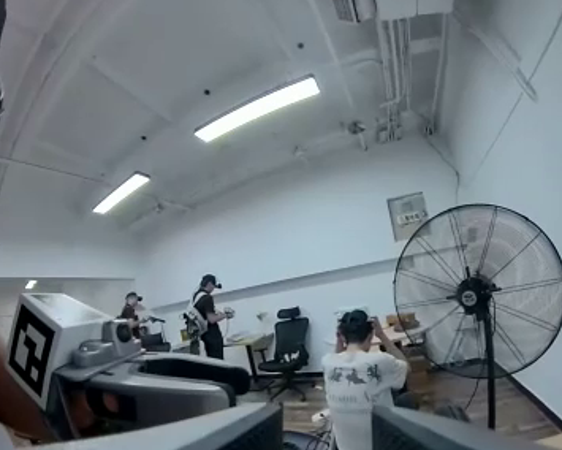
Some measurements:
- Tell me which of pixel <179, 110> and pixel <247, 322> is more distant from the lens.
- pixel <247, 322>
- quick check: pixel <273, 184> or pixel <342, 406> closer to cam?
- pixel <342, 406>
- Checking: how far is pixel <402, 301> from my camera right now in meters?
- 1.07 metres
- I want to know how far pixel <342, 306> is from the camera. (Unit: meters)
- 2.97 metres
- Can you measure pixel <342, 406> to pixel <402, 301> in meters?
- 0.66 metres
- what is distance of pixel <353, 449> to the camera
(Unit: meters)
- 0.90 metres
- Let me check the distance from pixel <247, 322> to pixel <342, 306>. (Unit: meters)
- 1.52 metres
